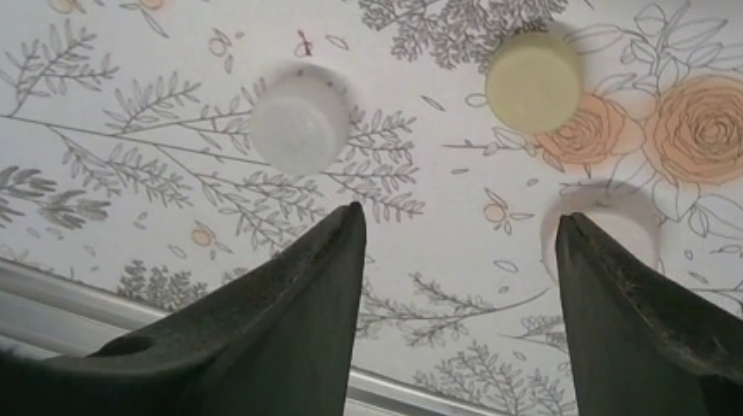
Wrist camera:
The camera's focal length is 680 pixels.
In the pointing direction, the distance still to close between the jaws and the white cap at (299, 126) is 6.2 centimeters.
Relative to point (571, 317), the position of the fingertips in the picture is higher.
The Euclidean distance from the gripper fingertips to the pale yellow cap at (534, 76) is 6.9 centimeters.
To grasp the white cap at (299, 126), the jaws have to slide left.
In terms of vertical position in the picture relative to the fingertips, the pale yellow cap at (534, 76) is further up.
